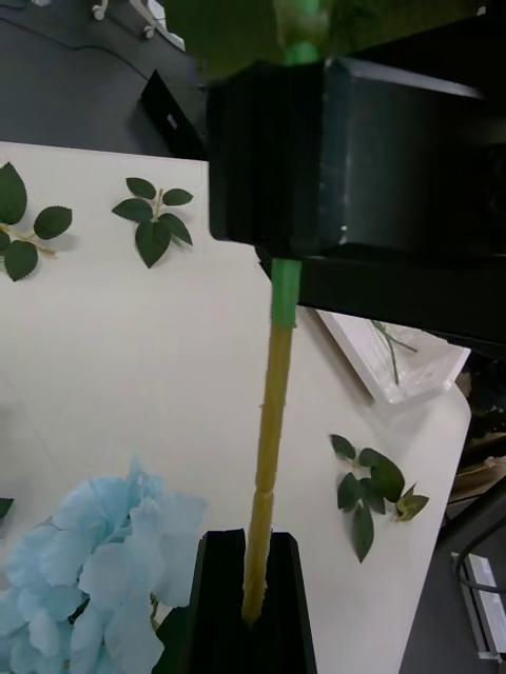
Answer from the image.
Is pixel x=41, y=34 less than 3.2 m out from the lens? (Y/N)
Y
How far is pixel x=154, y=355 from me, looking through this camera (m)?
about 0.448 m
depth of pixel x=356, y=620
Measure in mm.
about 441 mm
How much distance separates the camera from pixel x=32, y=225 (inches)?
about 16.6 in
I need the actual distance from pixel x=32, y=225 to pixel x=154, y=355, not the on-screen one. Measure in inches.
about 7.2 in
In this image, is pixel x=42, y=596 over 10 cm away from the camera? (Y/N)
Y
